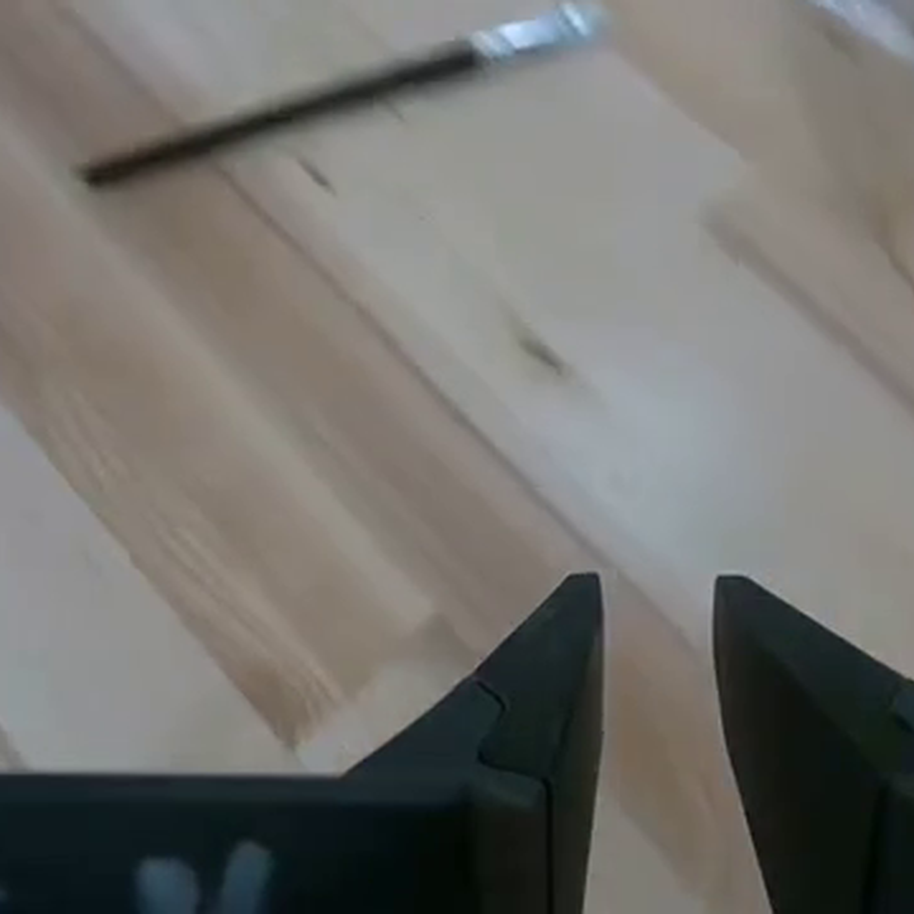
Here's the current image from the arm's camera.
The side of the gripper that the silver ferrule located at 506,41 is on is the left.
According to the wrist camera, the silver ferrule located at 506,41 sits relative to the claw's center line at 8.3 cm up.
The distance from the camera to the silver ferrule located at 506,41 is 21.8 cm.
